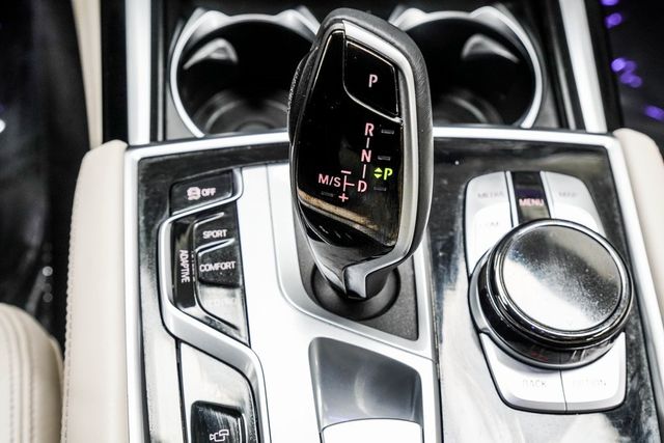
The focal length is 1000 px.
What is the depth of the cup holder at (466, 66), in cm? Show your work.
Endpoints: (392, 13), (534, 123)
Actual size ≈ 8.5 cm
Apparent size = √((534 - 392)² + (123 - 13)²) = 180 px
Depth = focal length × actual size / apparent size = 1000 × 8.5 / 180 = 47.2 cm
